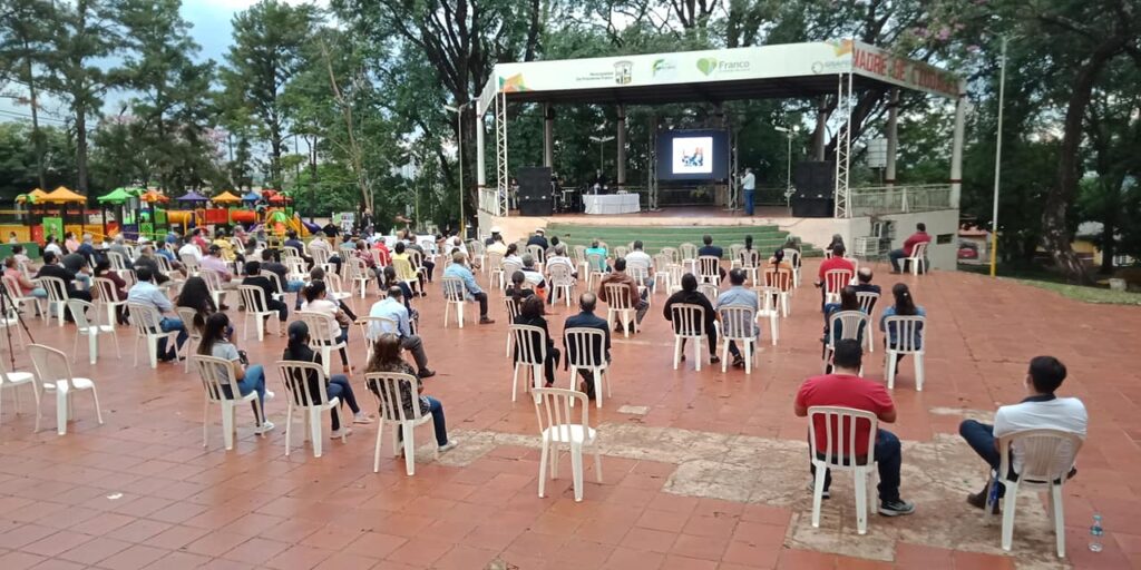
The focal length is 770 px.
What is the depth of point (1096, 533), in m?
4.041
